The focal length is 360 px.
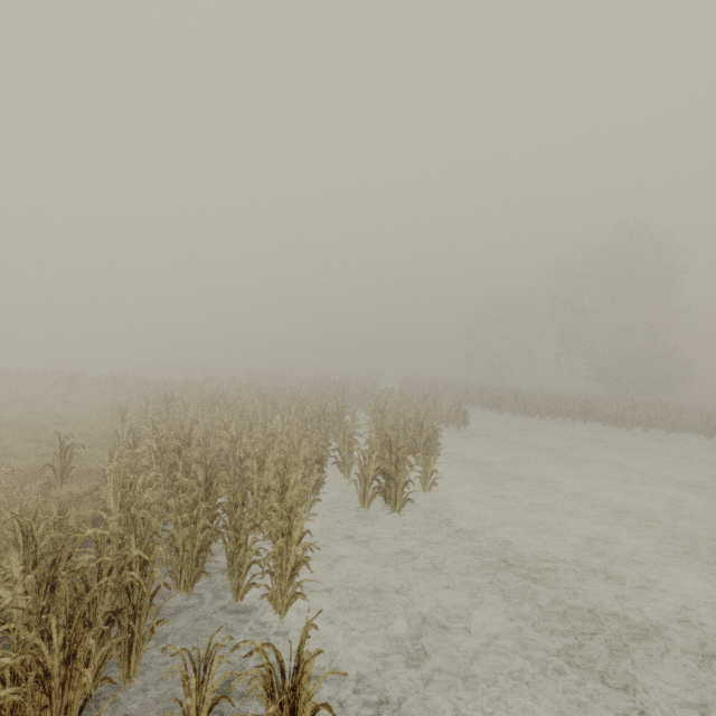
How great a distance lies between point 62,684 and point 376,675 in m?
3.33

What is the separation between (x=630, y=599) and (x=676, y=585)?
52.7 inches

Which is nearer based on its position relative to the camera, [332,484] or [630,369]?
[332,484]

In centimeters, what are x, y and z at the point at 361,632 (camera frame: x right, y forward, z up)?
(6, 509, -391)

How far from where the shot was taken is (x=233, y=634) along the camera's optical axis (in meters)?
4.86

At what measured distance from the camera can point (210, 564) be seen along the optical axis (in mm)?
6391

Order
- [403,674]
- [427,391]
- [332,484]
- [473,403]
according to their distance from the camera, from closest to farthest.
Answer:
[403,674] < [332,484] < [473,403] < [427,391]

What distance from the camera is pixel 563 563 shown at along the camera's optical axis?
736cm

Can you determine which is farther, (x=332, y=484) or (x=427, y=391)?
(x=427, y=391)

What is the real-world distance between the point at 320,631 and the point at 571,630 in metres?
3.82

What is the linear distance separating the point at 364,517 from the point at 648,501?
9.17 m

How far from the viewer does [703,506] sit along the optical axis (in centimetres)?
1096

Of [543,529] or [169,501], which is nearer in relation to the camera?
[169,501]

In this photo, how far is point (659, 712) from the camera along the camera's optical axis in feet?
13.9

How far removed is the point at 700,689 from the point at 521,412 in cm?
2403

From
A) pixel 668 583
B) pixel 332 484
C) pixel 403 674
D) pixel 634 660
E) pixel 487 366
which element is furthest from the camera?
pixel 487 366

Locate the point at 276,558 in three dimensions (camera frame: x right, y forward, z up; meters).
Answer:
(-1.17, 5.17, -2.90)

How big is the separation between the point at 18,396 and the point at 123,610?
2504cm

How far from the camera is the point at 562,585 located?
6.60 metres

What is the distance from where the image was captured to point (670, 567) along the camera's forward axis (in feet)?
24.4

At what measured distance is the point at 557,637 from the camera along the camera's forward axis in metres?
5.31

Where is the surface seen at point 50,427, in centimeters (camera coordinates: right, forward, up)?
(-1220, 1423, -278)
